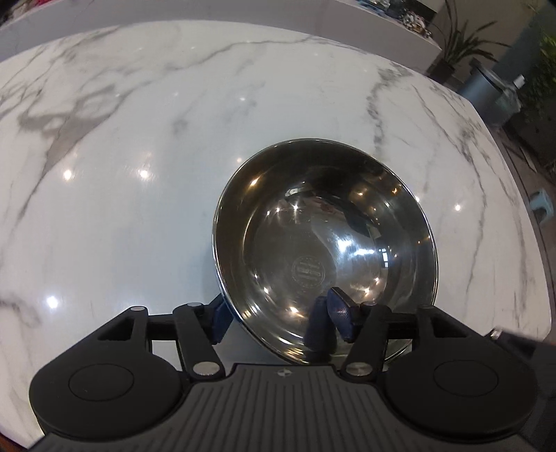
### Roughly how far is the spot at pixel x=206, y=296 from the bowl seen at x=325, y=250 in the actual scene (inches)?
3.3 in

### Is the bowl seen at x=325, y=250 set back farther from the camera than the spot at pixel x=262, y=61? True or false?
False

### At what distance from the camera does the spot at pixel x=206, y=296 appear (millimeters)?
165 mm

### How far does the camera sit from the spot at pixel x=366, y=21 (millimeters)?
974 mm

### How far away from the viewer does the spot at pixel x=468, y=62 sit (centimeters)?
127.2 cm

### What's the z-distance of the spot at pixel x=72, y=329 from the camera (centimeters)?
12.7 cm

